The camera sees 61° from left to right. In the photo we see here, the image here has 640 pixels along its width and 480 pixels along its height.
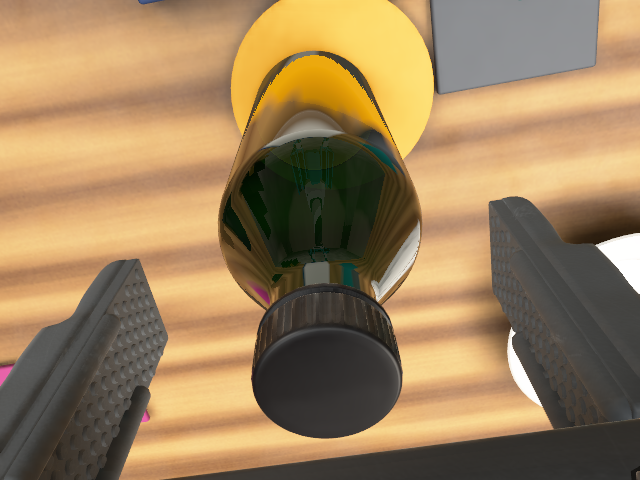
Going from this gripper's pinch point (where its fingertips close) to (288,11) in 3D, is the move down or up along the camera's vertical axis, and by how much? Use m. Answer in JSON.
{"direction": "up", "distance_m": 0.125}

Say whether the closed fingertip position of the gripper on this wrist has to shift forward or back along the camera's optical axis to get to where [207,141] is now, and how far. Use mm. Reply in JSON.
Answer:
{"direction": "forward", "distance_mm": 162}

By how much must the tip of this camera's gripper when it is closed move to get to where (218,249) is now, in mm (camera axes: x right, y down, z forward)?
(-64, -3, 196)

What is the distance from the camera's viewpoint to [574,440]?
0.061m

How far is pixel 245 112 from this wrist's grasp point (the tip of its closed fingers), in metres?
0.172

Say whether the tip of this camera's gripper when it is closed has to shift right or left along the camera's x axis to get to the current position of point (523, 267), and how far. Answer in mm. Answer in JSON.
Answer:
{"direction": "right", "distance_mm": 43}

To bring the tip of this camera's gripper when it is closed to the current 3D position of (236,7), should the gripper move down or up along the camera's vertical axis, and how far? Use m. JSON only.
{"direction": "up", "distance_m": 0.129}

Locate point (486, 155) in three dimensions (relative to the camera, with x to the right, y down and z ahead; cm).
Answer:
(9.8, -5.0, 32.3)

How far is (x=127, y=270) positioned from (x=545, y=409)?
105 mm

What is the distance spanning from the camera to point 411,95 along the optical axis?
29.7cm

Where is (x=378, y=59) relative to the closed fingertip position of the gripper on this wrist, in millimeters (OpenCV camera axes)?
(31, -104, 135)

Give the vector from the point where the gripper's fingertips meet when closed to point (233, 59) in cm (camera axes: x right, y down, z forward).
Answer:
(-4.6, -10.6, 14.1)

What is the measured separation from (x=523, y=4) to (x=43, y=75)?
0.840 ft

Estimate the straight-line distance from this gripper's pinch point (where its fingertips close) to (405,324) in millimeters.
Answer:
240

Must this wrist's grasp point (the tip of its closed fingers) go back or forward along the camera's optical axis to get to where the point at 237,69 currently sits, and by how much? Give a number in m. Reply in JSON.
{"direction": "forward", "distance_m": 0.136}

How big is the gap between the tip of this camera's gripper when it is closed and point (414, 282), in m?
0.221

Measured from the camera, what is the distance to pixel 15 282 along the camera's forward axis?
1.174 feet

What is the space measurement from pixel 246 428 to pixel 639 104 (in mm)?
346

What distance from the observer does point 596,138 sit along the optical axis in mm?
320

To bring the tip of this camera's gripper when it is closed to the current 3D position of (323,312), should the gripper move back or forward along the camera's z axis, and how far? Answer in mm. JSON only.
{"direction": "back", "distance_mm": 42}
